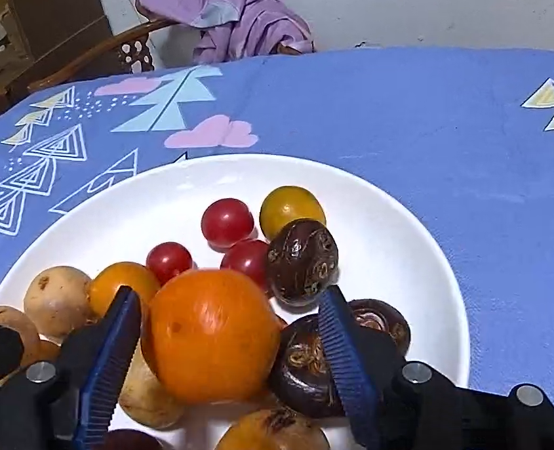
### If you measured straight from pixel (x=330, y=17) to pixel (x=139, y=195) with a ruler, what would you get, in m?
1.081 m.

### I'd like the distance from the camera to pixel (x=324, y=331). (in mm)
117 mm.

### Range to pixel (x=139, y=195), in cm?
26.3 cm.

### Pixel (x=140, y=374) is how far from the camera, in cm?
14.8 cm.

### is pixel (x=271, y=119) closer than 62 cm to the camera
Yes.

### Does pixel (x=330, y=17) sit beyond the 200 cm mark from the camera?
No.

